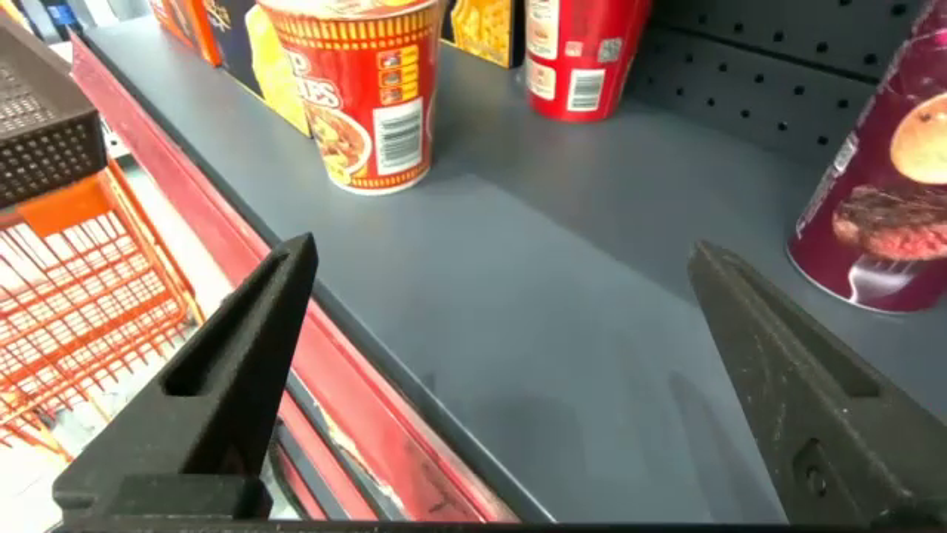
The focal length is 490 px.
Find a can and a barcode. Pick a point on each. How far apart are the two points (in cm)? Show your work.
Can: pixel (583, 31), depth ≈ 28.8 cm
Barcode: pixel (586, 82), depth ≈ 30.6 cm
Gap in the image plane ≈ 2.4 cm
Depth gap = 30.6 − 28.8 = 1.8 cm
Total distance = √(gap in the image plane² + depth gap²) = √(2.4² + 1.8²) = 3.0 cm
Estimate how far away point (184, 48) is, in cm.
43.5
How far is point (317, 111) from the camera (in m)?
0.239
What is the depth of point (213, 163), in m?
0.294
